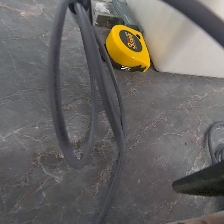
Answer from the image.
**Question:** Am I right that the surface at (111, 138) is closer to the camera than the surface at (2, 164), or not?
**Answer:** no

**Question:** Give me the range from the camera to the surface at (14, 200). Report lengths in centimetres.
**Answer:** 14.1

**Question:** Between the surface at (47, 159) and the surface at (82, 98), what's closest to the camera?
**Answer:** surface at (47, 159)

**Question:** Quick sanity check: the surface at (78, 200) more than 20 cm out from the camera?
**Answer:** no

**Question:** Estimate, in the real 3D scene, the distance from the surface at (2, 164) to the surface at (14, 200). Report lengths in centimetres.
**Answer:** 2.7

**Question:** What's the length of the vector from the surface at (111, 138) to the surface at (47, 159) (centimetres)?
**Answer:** 6.4

